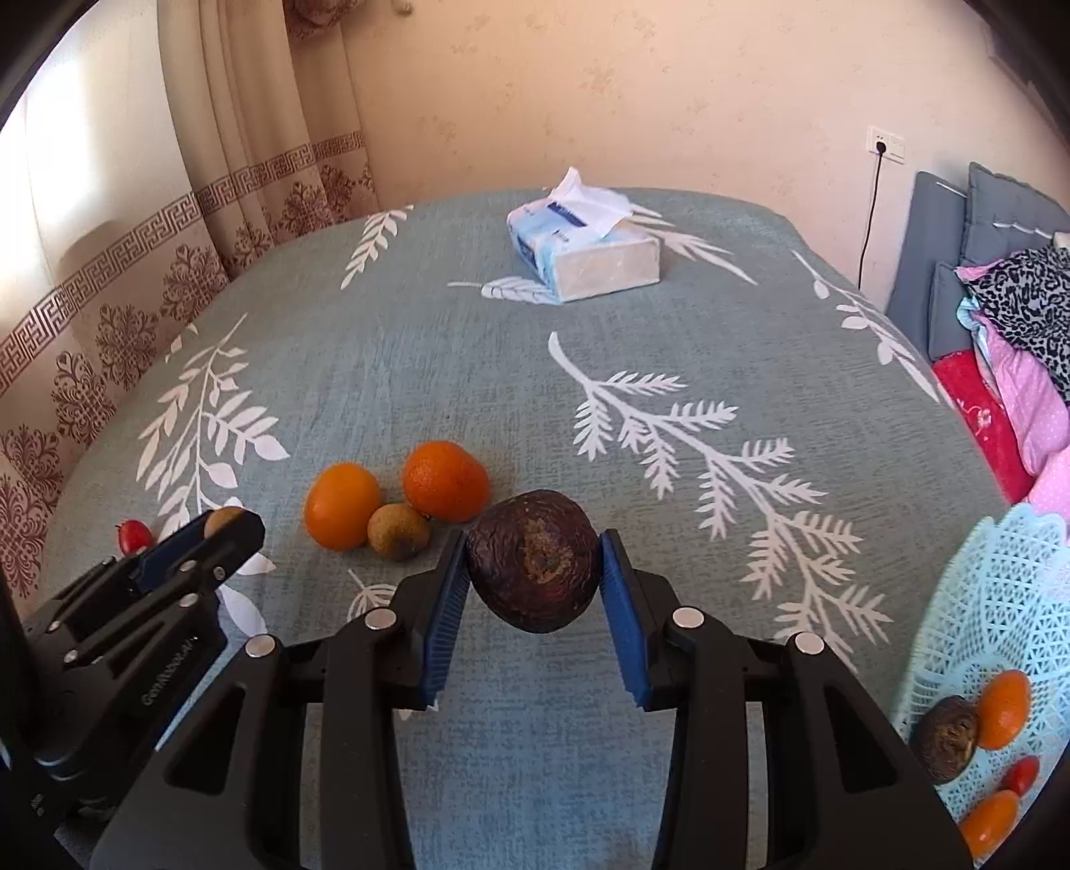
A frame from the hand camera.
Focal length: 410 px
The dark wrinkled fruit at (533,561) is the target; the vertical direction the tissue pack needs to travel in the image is down.
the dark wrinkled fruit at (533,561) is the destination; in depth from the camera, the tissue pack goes closer
